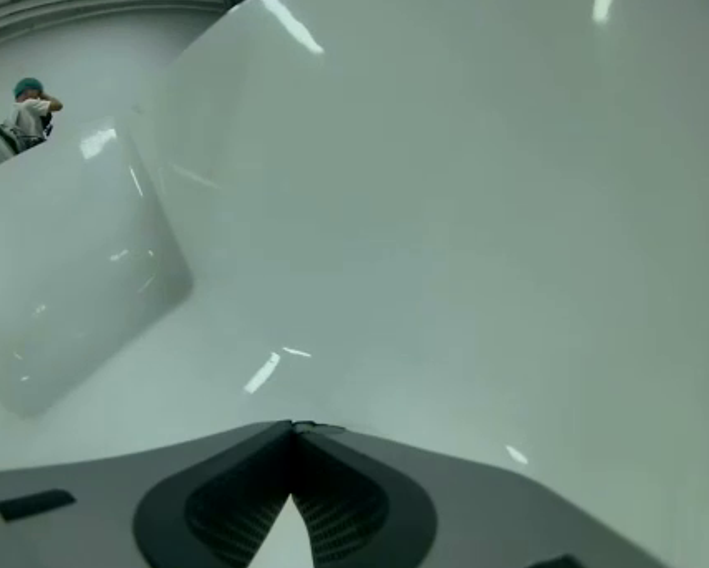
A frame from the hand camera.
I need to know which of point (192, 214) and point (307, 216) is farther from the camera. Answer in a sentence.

As for point (192, 214) and point (307, 216), the farther away is point (192, 214).

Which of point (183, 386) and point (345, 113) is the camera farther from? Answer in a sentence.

Between point (183, 386) and point (345, 113), the more distant from the lens is point (183, 386).

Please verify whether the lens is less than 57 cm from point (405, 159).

yes

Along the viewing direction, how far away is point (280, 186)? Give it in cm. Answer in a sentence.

The z-distance from the camera to point (280, 186) is 32 cm.

